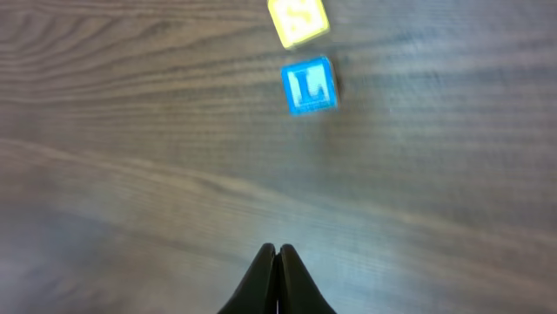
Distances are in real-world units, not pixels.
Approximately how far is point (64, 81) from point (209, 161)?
0.160 meters

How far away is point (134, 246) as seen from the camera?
0.285m

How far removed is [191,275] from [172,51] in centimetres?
20.4

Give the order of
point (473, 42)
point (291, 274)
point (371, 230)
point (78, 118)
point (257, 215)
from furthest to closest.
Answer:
point (78, 118)
point (257, 215)
point (371, 230)
point (473, 42)
point (291, 274)

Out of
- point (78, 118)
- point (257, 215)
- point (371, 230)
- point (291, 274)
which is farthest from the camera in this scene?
point (78, 118)

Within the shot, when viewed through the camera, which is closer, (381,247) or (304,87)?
(304,87)

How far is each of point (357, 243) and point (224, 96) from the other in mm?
155

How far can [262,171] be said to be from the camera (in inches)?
8.95

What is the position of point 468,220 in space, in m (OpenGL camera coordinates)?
(0.134, -0.045, -0.194)

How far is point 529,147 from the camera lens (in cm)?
17.5

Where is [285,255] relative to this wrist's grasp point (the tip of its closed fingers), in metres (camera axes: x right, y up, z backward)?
(0.003, 0.006, 0.013)

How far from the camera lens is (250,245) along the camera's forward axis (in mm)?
247

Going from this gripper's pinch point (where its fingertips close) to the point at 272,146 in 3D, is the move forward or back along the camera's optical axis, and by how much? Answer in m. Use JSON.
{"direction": "forward", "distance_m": 0.125}

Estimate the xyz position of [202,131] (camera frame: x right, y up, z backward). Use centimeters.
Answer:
(-6.1, 2.0, -23.4)

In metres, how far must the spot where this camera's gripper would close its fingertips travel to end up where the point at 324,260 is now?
0.151

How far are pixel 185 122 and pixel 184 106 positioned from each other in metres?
0.013

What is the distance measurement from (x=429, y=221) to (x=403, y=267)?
4.2cm

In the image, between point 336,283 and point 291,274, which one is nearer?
point 291,274

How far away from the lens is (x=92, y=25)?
0.783 ft

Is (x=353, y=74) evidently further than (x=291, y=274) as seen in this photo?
Yes

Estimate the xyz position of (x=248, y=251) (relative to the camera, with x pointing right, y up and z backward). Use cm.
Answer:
(-2.4, -8.4, -24.9)

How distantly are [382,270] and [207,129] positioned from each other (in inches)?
7.04

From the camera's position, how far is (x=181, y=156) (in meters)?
0.245

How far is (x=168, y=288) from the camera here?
11.24 inches

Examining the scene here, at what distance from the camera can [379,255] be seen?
0.217 m

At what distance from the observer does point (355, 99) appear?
196 millimetres

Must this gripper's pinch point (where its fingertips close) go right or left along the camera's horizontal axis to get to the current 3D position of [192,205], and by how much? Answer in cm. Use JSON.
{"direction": "left", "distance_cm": 7.5}
